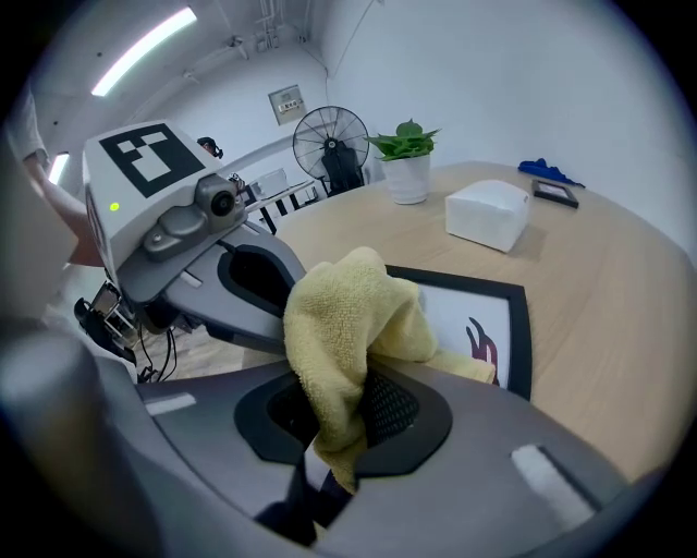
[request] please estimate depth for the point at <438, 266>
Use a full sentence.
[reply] The z-distance from the camera to the point at <438, 266> is 172 millimetres.
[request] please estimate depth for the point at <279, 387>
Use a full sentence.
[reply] The z-distance from the camera to the point at <279, 387> is 58 millimetres.
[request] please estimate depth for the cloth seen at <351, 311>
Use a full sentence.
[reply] The z-distance from the camera to the cloth seen at <351, 311> is 80 millimetres.
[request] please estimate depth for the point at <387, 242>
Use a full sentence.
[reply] The z-distance from the camera to the point at <387, 242> is 239 millimetres.
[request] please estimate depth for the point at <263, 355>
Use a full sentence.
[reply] The z-distance from the camera to the point at <263, 355> is 144 millimetres.
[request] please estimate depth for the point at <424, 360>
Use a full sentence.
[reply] The z-distance from the camera to the point at <424, 360> is 102 millimetres.
